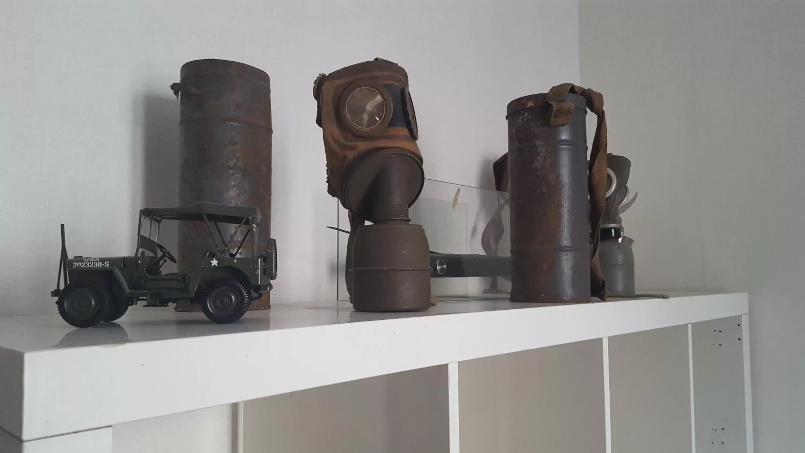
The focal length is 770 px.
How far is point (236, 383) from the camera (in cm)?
59.8
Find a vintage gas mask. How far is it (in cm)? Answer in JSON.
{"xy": [376, 183], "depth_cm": 82.8}
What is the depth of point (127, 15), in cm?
93.1
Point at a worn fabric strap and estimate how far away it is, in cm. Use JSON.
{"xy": [594, 167], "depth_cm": 100.0}
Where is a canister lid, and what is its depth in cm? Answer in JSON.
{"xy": [224, 70], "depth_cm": 83.7}
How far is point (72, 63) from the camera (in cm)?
88.3
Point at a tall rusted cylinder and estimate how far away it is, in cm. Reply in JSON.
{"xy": [224, 151], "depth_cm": 84.4}
